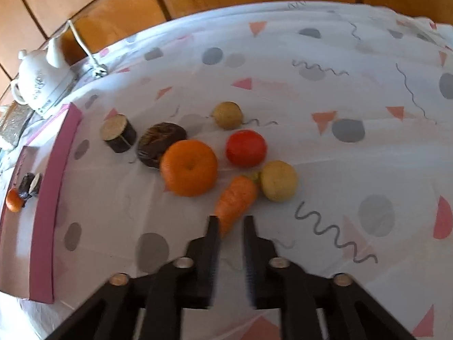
How far away does the red fruit @ [245, 147] sit from the point where this was shot? (in centimetres) A rough figure will do. Answer in JSON.
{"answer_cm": 15}
Distance of the carrot from the lens? (in centimetres) A rough figure will do. Answer in JSON.
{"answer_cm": 13}
the red fruit @ [245, 147] how wide
(in centimetres) A rough figure will do. Answer in JSON.
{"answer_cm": 3}
Is the small tan fruit @ [277, 176] more than 4.5 cm wide, edge to edge? Answer in JSON.
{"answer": false}
